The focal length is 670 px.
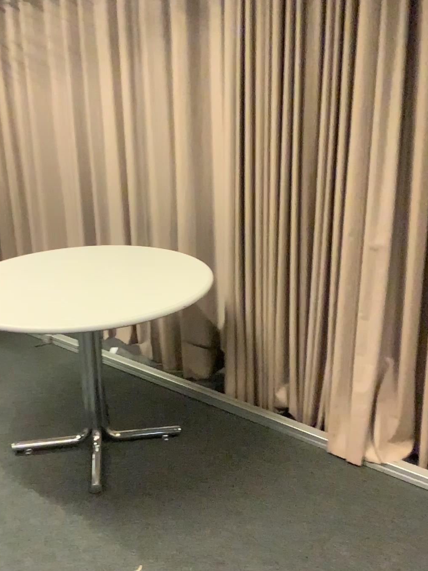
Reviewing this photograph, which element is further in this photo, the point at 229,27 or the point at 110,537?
the point at 229,27

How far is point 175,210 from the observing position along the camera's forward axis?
10.1 feet

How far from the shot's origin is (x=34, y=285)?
2.45 m

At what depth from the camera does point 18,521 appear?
2.31 metres

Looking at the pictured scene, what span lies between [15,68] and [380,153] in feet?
7.11

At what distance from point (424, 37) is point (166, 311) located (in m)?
1.22

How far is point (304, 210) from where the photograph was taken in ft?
8.51

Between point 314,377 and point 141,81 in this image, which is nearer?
point 314,377

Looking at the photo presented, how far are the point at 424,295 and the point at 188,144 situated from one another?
1.20 m

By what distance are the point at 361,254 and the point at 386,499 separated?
2.86 feet

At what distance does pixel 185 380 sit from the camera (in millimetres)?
3290

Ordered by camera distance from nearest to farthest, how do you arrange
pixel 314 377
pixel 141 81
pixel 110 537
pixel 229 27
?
pixel 110 537 < pixel 229 27 < pixel 314 377 < pixel 141 81

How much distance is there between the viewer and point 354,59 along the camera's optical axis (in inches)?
91.2

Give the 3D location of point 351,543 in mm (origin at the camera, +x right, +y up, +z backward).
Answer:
(441, -828, -2200)

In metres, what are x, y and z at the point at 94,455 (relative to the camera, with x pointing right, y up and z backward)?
(-0.44, -0.63, -2.47)

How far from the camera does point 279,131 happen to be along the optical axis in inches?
102

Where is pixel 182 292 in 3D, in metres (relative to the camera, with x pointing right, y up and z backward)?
(-0.11, -0.02, -2.37)

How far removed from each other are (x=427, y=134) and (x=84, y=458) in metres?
1.75

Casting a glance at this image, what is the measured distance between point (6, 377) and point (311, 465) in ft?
5.32

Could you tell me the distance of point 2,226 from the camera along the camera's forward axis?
158 inches

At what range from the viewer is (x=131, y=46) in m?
2.98

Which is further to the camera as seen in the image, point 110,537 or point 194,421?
point 194,421

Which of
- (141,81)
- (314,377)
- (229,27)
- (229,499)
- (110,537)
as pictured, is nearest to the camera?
(110,537)
